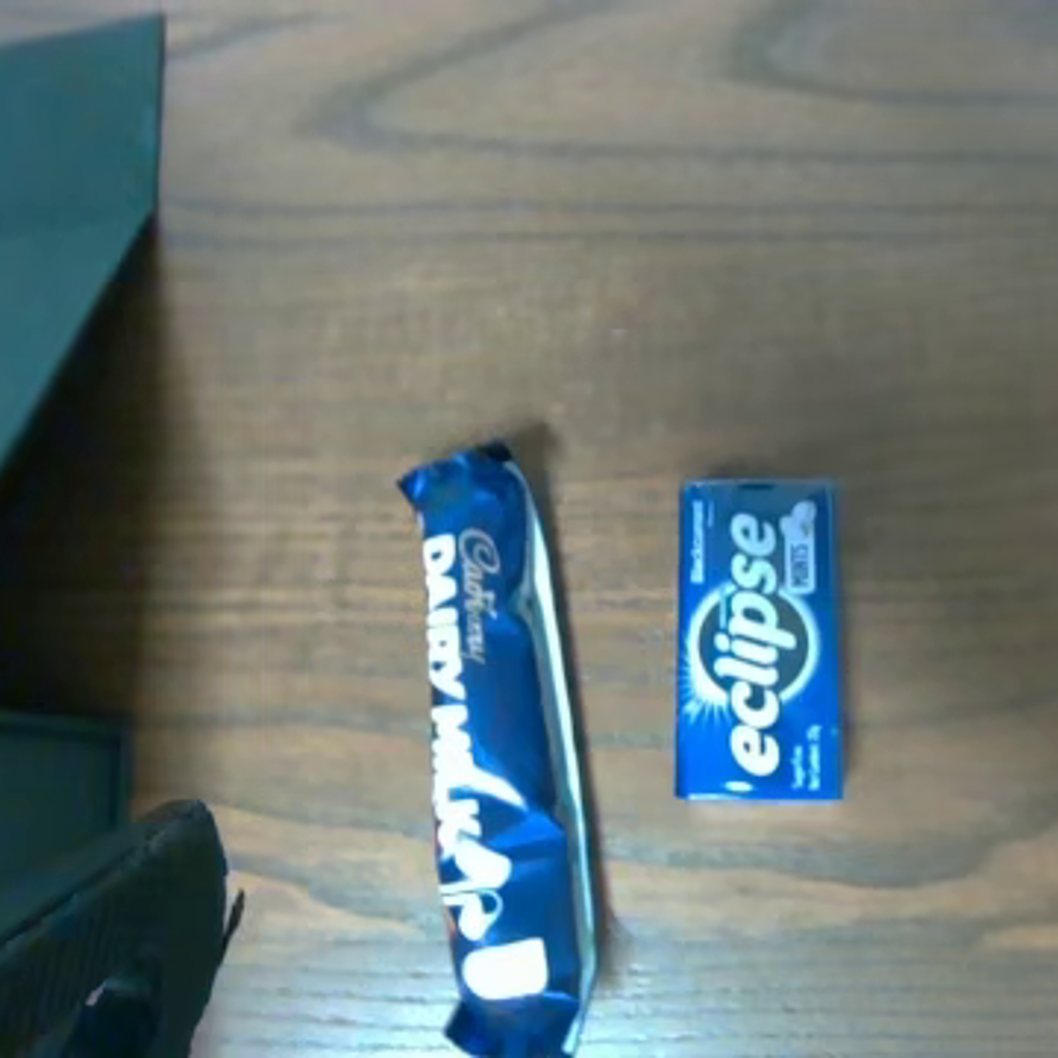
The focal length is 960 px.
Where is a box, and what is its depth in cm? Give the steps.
Position in the image: (759, 586)
Edge pixels: (759, 480), (759, 797)
Apparent span = 797 − 480 = 317 px
Real span ≈ 7.6 cm
Distance from the camera = focal length × real span ÷ apparent span = 960 × 7.6 ÷ 317 = 23.0 cm
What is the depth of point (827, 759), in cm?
22.1
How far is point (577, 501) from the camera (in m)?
0.266
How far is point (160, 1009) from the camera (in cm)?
8.7
